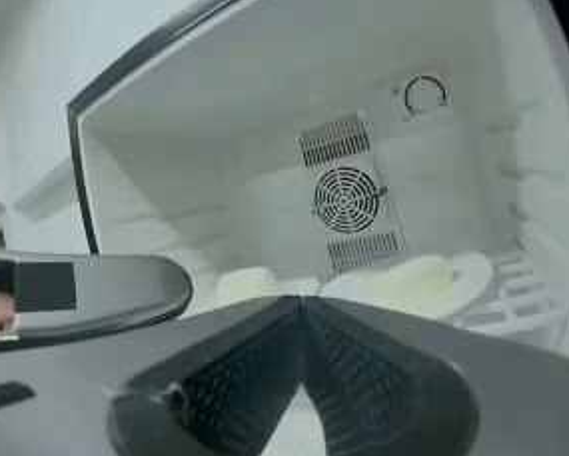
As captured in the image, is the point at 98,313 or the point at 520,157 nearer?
the point at 98,313

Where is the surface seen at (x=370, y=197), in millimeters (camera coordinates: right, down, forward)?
(100, -34, 342)

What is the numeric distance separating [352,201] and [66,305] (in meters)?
0.303

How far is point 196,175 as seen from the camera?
391 mm

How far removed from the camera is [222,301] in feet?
1.002

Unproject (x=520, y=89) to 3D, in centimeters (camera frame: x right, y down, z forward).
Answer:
(13.6, -7.3, 13.2)

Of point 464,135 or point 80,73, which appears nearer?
point 464,135

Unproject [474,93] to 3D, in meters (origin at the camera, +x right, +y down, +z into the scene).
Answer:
(0.192, -0.127, 0.248)

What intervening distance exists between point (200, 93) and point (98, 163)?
0.128 metres

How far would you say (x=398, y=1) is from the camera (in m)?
0.157

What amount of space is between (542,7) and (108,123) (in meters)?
0.346

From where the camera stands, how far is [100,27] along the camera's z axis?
87.7cm

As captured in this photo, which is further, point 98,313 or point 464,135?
point 464,135

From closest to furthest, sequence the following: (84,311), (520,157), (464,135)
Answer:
(84,311) → (520,157) → (464,135)

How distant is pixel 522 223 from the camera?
0.728 feet

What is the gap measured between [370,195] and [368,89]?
0.125 meters

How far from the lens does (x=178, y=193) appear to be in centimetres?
36.3

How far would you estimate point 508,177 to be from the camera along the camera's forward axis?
227 millimetres

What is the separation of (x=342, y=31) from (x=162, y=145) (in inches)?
9.92

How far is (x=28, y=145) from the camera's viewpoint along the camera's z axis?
1447 millimetres

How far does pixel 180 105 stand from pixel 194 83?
4.6cm

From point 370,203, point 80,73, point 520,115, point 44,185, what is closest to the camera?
point 520,115

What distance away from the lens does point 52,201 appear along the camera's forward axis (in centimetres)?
167.2
